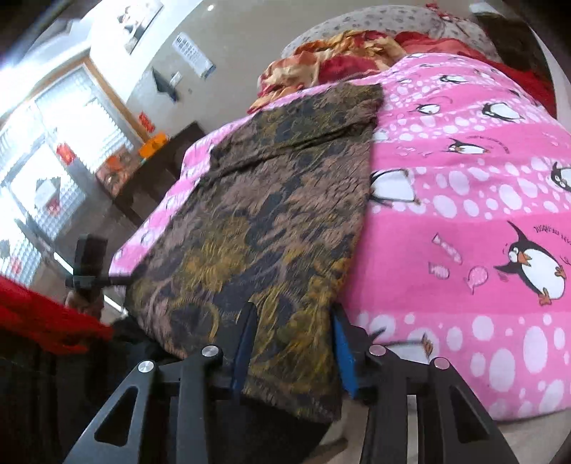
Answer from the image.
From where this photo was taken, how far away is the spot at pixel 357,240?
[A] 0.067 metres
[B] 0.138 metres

B

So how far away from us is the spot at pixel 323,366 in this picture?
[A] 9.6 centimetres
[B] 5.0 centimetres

A

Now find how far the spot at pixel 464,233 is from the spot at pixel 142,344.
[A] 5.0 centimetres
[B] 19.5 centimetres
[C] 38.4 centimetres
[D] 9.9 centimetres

C

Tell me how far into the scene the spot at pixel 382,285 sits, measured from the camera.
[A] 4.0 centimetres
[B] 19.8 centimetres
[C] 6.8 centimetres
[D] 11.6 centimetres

D

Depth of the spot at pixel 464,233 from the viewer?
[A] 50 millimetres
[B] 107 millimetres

B

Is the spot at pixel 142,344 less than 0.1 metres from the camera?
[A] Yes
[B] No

B

